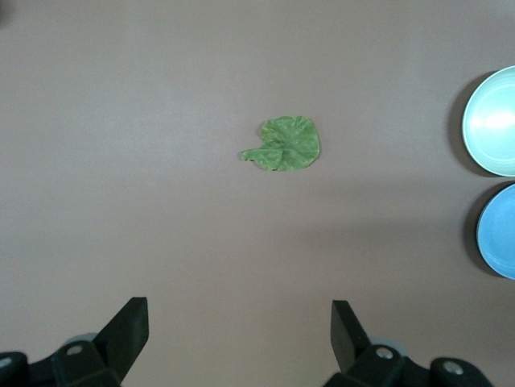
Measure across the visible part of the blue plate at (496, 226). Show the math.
True size ~ 14.7 cm
Edge pixels: (496, 195), (496, 271)
Size in the image = 271 - 195 = 76 px
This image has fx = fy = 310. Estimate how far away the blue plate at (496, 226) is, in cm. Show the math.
Distance from the camera = focal length * true size / size in the image = 310 * 14.7 / 76 = 60.0 cm
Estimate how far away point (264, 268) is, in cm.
62.5
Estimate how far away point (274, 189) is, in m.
0.61
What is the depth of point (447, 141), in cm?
58.9
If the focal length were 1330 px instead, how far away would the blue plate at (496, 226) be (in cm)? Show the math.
Distance from the camera = focal length * true size / size in the image = 1330 * 14.7 / 76 = 257.2 cm
